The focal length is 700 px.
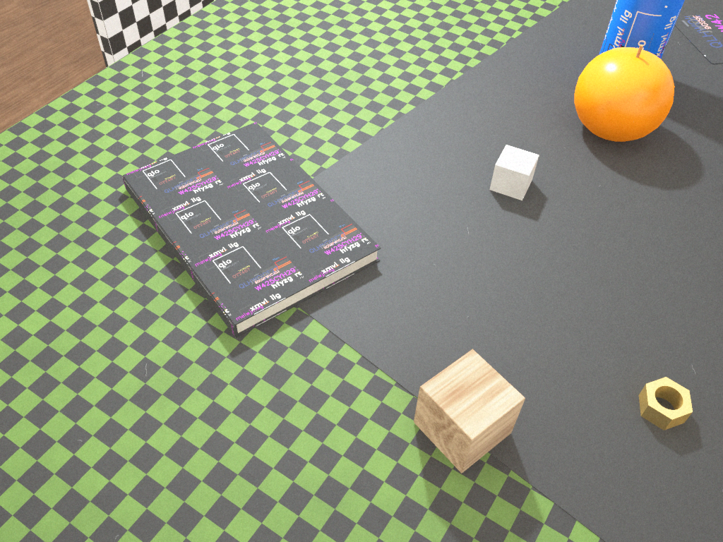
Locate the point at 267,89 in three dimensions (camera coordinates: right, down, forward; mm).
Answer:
(-84, -164, 632)

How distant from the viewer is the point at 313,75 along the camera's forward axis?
64.8cm

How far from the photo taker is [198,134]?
58.8 centimetres

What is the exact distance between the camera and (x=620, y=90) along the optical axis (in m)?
0.545

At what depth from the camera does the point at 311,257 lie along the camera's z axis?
48.2 cm

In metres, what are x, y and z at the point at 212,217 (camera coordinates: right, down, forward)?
(-0.108, -0.039, 0.505)

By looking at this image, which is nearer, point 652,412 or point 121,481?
point 121,481

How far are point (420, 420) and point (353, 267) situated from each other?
0.416 ft

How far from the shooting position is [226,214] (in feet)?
1.664

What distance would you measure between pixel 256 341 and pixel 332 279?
0.069 meters

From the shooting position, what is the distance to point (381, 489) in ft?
1.283

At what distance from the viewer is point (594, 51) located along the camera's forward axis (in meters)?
0.687

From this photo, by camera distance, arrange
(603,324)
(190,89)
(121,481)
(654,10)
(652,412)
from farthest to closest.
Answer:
(190,89)
(654,10)
(603,324)
(652,412)
(121,481)

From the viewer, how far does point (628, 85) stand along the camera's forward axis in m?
0.544

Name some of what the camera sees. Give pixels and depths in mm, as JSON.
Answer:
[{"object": "cube", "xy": [467, 409], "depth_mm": 378}, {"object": "nut", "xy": [672, 396], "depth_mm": 428}]

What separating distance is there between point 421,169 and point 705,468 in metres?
0.295

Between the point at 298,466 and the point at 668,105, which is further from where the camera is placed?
the point at 668,105

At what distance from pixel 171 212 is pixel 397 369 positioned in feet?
0.663
